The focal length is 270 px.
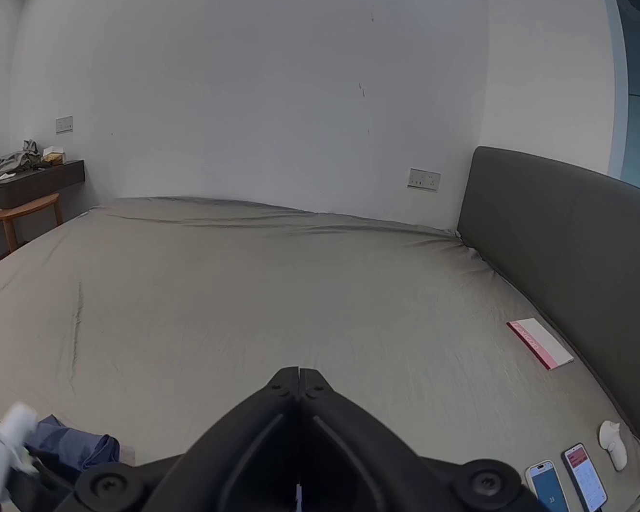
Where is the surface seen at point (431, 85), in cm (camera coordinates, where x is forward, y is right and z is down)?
(115.6, 58.4, -85.6)

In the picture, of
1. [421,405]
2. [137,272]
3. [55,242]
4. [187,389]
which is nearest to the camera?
[187,389]

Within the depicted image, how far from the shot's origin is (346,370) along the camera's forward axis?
494 mm

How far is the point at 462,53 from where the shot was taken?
107.2 centimetres

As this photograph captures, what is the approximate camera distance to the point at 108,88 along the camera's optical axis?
1050 millimetres

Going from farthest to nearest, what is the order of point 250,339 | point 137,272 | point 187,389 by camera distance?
point 137,272 > point 250,339 > point 187,389

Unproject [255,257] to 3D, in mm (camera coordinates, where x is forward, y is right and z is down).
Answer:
(867, -208, 5)

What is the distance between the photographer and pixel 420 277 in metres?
0.895

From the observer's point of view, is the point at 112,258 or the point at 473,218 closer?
the point at 112,258

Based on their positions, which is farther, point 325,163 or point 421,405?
point 325,163

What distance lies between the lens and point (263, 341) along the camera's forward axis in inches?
21.01

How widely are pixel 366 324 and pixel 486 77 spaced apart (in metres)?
1.474

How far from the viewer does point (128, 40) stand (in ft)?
3.093

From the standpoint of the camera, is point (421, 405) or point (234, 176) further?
point (234, 176)

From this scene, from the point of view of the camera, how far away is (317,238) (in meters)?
1.080

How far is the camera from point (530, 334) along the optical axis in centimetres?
63.6

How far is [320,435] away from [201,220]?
46.07 inches

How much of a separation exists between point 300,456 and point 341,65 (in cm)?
143.1

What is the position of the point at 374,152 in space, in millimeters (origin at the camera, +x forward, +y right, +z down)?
(1302, 279, -517)

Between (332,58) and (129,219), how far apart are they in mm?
1212

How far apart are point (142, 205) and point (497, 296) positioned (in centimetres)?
162.8

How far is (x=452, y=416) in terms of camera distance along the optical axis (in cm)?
40.8

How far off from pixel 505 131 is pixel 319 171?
963mm
